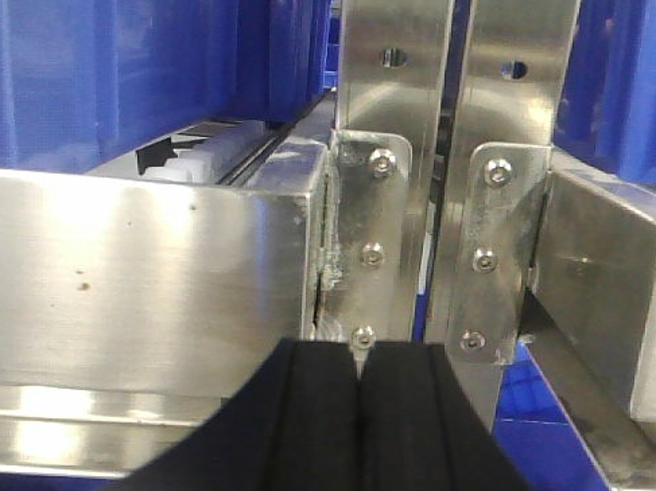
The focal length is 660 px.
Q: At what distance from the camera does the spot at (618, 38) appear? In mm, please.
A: It's roughly 481 mm from the lens.
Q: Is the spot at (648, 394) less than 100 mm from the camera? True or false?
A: false
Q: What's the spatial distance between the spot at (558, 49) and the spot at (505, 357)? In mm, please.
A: Best guess: 169 mm.
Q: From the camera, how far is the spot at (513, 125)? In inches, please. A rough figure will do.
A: Around 13 in.
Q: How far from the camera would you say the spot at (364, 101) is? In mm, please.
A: Roughly 306 mm from the viewpoint.
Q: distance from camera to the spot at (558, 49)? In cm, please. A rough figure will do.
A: I'd estimate 32 cm.
